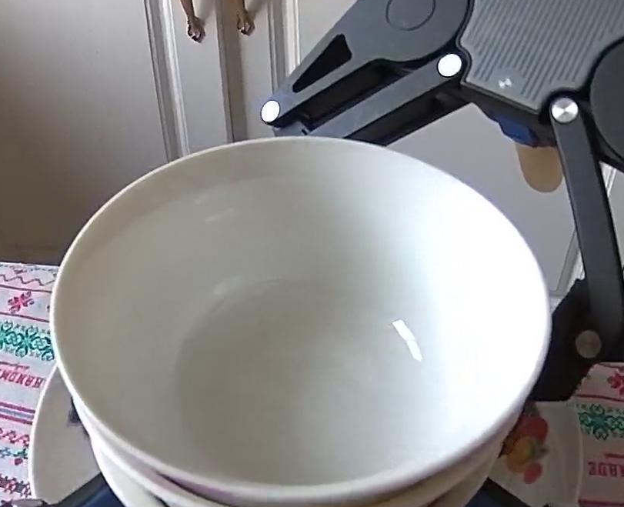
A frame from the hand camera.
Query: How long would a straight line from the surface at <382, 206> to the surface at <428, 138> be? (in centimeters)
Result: 61.0cm
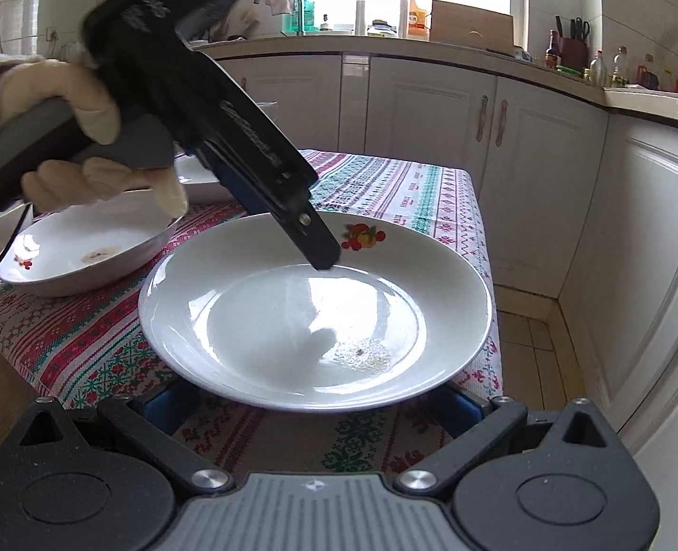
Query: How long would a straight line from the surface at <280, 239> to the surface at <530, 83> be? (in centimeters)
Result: 101.3cm
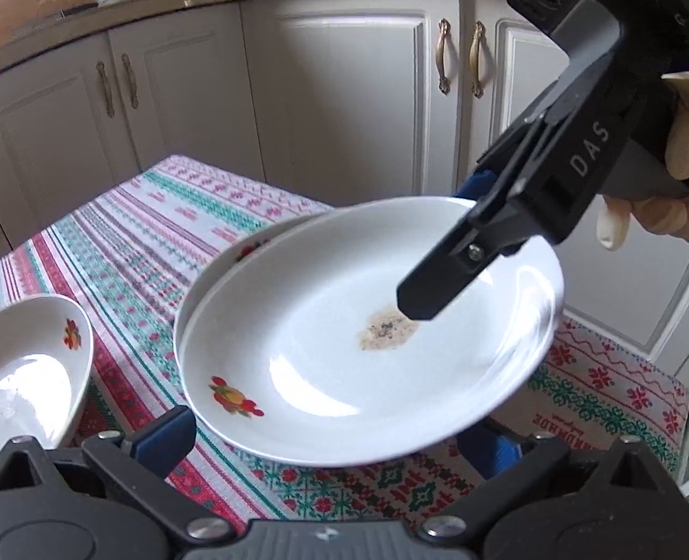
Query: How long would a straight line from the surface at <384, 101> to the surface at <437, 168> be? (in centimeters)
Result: 18.1cm
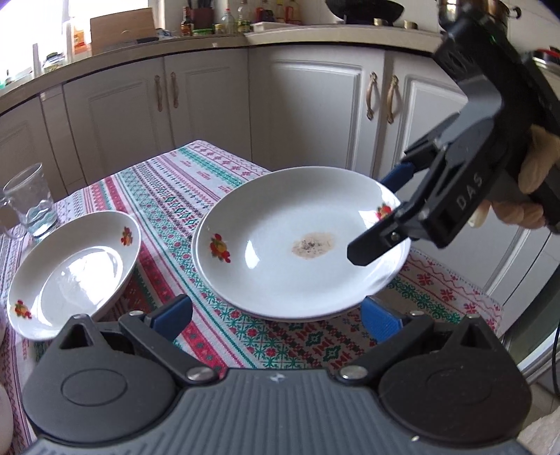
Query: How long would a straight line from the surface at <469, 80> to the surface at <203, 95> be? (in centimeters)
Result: 101.2cm
